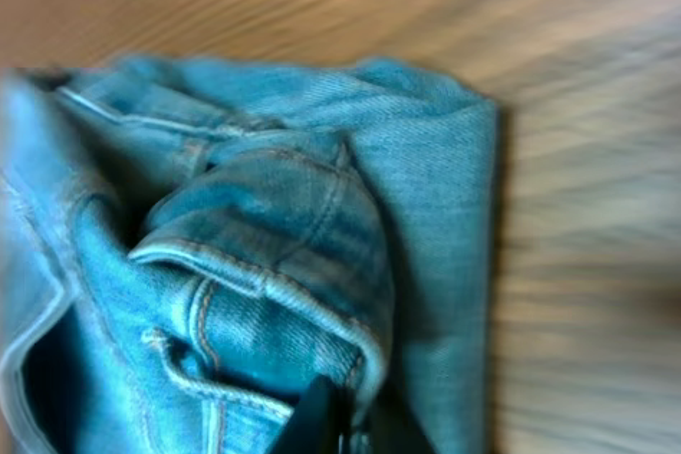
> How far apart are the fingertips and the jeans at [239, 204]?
Around 62 millimetres
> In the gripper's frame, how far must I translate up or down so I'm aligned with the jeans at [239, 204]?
Up by 25 millimetres
